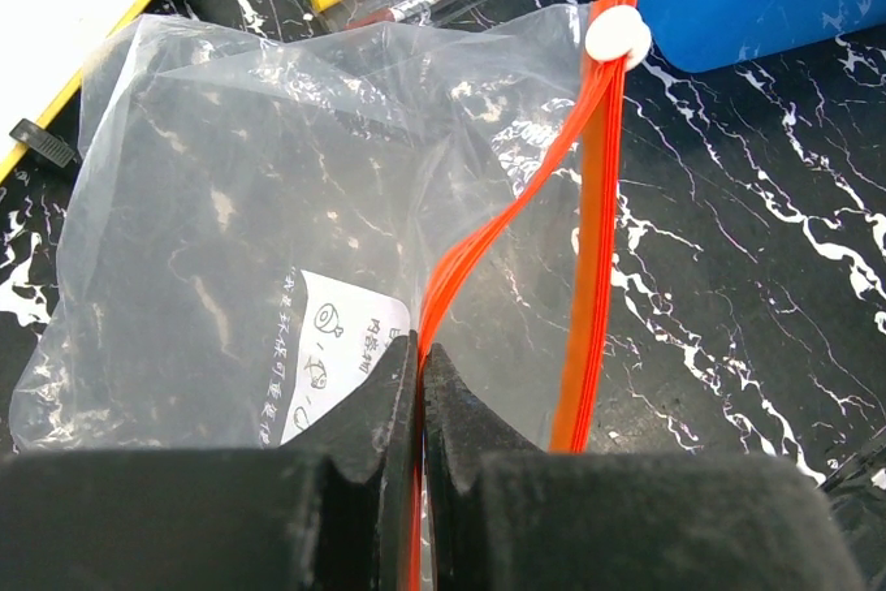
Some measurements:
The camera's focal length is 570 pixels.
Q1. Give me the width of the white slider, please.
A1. 17 millimetres

